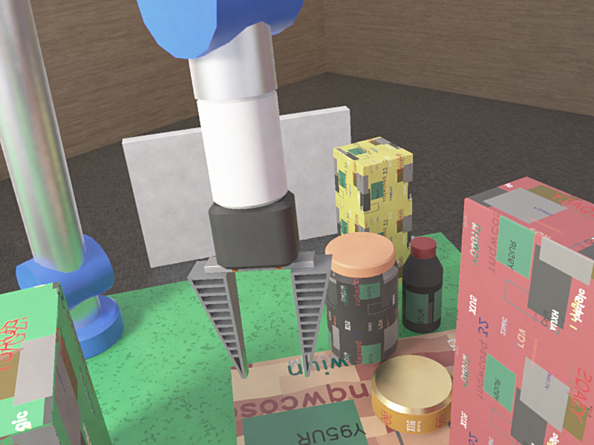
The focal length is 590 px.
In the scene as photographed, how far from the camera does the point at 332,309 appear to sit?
0.658 meters

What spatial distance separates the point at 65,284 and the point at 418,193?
88.68 inches

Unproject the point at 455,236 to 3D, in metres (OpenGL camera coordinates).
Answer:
(0.644, -0.059, -2.392)

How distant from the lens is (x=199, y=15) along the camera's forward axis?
1.179 feet

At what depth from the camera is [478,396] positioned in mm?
456

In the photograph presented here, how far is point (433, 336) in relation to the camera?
0.713 meters

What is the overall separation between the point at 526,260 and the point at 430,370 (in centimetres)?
27.7

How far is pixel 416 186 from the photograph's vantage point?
9.305 ft

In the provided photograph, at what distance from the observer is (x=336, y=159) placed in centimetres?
76.8

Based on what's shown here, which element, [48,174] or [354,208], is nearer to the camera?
[48,174]

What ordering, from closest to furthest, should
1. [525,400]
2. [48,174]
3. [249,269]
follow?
[525,400], [249,269], [48,174]

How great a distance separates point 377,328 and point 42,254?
38.7 centimetres

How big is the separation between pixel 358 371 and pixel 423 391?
3.93 inches

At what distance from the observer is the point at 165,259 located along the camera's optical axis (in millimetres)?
2353

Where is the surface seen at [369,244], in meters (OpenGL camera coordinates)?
(0.080, -0.024, -0.652)

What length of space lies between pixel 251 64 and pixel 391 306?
353mm

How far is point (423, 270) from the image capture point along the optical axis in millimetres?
683

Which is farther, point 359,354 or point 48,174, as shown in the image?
point 359,354

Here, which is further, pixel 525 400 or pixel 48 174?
pixel 48 174

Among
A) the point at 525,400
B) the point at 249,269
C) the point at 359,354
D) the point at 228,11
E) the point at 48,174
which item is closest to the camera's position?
the point at 228,11

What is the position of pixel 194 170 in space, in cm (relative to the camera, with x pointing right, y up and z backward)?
(-38.6, 19.7, -221.4)

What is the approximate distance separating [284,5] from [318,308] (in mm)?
231

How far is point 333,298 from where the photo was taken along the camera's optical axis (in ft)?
2.122
